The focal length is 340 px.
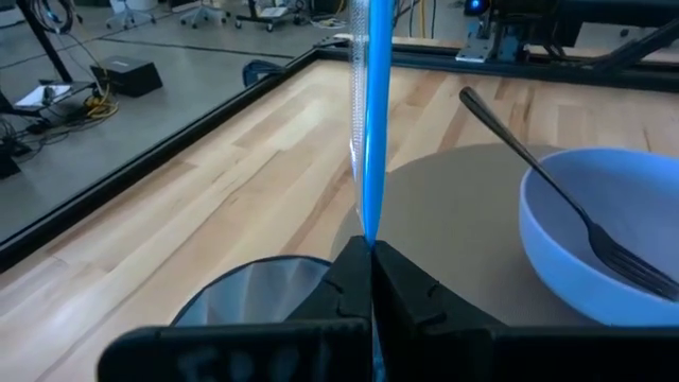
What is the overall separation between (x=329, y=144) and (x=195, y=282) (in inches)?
9.29

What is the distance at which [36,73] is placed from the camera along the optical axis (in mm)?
3112

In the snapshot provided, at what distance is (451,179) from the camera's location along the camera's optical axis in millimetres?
373

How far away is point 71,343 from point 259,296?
0.21 metres

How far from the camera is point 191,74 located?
315.6 centimetres

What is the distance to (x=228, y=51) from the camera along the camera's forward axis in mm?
3599

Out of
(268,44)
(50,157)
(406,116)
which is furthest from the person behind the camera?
(268,44)

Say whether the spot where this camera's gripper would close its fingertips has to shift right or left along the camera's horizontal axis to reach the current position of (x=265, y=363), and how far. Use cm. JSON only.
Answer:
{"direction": "left", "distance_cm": 1.8}

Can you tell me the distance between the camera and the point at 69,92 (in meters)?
2.64

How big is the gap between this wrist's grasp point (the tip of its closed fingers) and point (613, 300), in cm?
16.1

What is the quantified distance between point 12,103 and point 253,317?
3.58 m

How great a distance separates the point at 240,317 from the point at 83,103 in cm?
331.0

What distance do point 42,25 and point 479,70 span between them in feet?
10.78

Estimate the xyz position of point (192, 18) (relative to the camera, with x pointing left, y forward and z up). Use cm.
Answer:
(200.7, 455.3, 234.7)

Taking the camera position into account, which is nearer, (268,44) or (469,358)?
(469,358)

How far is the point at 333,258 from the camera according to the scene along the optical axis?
0.30m

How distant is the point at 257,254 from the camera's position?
12.33 inches

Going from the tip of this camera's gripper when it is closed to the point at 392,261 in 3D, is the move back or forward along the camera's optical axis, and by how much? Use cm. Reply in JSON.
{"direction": "back", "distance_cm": 2.2}

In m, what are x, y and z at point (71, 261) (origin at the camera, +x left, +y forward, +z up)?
(0.257, 0.322, -0.064)

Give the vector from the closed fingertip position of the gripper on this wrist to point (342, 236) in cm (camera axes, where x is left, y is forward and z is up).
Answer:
(1.1, 21.2, -2.0)

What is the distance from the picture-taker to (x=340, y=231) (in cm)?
32.6

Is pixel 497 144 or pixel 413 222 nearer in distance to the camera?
pixel 413 222

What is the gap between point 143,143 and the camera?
2.24m

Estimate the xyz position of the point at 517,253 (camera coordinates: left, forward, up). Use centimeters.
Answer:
(-14.8, 29.1, -5.0)

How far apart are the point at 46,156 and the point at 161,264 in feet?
8.54

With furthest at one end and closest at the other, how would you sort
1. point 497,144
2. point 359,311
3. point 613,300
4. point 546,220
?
point 497,144
point 546,220
point 613,300
point 359,311

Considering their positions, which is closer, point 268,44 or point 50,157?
point 50,157
